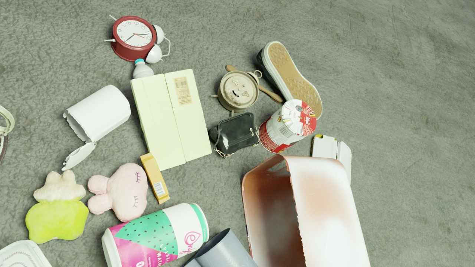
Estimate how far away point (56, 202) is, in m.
0.542
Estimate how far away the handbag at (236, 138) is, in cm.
75.3
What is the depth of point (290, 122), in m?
0.734
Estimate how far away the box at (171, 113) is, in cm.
68.5
